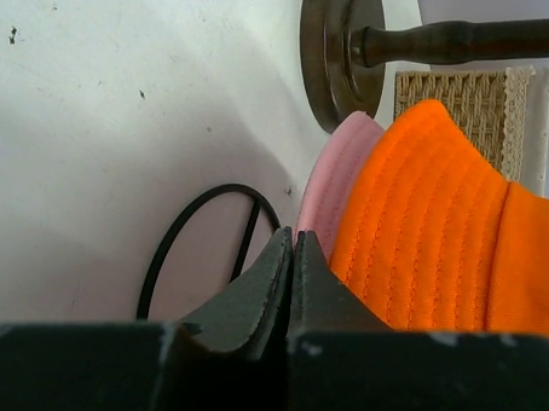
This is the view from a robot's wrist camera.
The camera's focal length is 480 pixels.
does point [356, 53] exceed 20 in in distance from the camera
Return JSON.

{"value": false}

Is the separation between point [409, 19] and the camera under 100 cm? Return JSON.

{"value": true}

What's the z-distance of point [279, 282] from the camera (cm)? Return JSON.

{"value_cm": 10.1}

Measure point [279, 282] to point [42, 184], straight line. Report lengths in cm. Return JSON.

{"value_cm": 12.0}

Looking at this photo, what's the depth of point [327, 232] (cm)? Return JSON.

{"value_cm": 16.2}

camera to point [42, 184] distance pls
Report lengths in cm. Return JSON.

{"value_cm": 18.1}

